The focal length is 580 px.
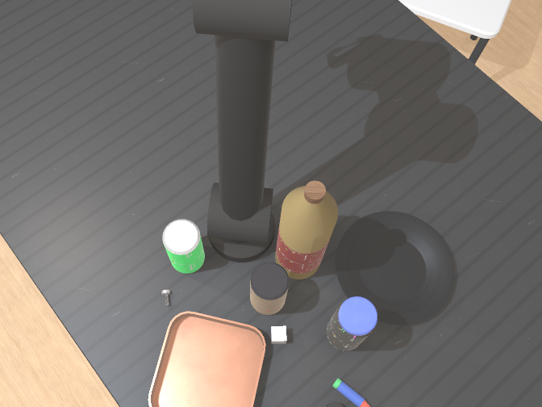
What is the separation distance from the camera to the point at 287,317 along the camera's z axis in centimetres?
107.2

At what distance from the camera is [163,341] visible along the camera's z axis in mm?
1046

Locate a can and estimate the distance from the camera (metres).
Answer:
(184,245), 0.991 metres

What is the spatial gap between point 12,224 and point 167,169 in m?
0.323

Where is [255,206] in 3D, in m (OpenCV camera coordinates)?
(-0.027, 0.005, 0.981)

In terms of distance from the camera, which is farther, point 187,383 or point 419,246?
point 419,246

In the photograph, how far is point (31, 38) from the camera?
130.1cm

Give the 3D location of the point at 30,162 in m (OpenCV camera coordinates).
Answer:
(-0.498, -0.084, 1.177)

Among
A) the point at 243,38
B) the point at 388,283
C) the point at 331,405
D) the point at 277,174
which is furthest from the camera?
the point at 277,174

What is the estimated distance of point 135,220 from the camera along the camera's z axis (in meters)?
1.136

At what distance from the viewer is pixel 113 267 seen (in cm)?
109.6

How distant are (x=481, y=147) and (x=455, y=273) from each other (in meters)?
0.286

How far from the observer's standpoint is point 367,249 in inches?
44.33

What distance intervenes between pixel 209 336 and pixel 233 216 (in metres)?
0.232

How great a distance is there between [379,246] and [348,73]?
15.94 inches

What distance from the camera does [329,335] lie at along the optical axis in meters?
1.030

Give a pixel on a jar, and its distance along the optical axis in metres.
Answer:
(352, 323), 0.921 metres

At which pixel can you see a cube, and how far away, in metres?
(278, 334), 1.033 metres

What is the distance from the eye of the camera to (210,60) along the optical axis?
129.2cm

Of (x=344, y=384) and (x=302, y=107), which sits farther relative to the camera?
(x=302, y=107)
